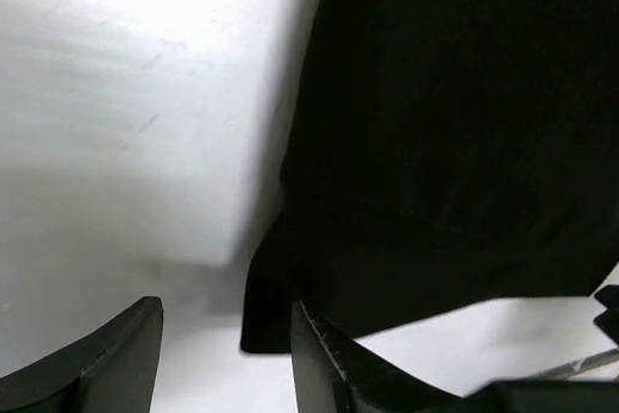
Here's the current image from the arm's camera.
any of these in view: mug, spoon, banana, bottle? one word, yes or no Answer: No
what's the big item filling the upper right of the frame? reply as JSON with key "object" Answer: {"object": "black cloth"}
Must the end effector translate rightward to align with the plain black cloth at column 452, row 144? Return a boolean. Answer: true
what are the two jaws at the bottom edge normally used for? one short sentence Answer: They're used to grip and hold objects.
